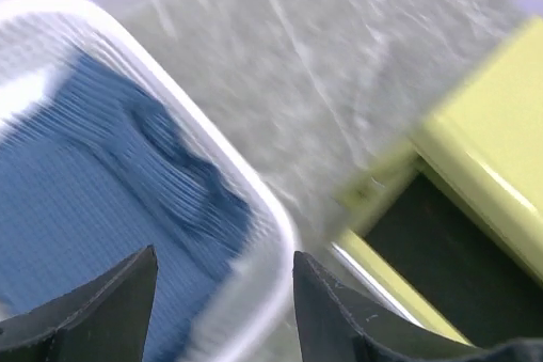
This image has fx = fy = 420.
Question: After flipping this image so top swaps with bottom, is the white basket seen at x=3, y=46 on the right or left?
Answer: Left

Question: What sign is the cloth seen at x=94, y=181's horizontal offset from centre if rightward counts as positive, positive or negative?
Answer: Negative

Question: Viewed in portrait after a clockwise quarter-turn, does the cloth seen at x=94, y=181 lie toward the bottom or top?
Answer: Top

